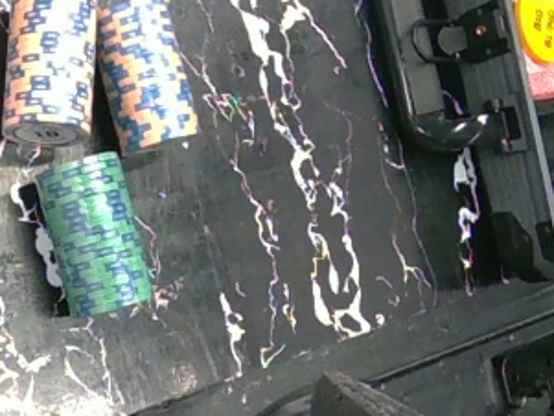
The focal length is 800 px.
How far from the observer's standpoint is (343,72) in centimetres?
51.3

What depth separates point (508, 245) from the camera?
56.1 cm

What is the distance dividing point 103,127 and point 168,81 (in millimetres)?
43

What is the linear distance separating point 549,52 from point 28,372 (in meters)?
0.402

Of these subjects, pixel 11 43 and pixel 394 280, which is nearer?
pixel 11 43

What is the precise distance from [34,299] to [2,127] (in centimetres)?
7.9

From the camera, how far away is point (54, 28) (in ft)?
1.117

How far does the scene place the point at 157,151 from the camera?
1.353 ft

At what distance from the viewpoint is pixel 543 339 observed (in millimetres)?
591

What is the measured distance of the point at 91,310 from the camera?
13.31 inches

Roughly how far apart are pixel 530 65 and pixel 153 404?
0.341m

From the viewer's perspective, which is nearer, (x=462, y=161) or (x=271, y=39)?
(x=271, y=39)

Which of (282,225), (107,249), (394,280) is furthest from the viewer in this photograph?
(394,280)

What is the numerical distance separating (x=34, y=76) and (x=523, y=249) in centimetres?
34.6

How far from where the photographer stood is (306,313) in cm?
46.1

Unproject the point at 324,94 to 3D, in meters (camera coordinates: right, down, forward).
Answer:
(0.025, -0.066, 0.499)

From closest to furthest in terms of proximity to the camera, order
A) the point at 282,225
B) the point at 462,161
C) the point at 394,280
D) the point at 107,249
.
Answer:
the point at 107,249 → the point at 282,225 → the point at 394,280 → the point at 462,161

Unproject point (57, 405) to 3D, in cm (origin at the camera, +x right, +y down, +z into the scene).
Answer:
(-10.0, 9.1, 35.0)

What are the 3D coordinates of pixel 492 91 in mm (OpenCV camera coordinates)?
(128, -71, 549)

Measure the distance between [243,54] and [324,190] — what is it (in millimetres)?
91

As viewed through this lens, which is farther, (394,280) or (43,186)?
(394,280)

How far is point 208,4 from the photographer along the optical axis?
0.452 metres

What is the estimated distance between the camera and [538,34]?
22.46 inches
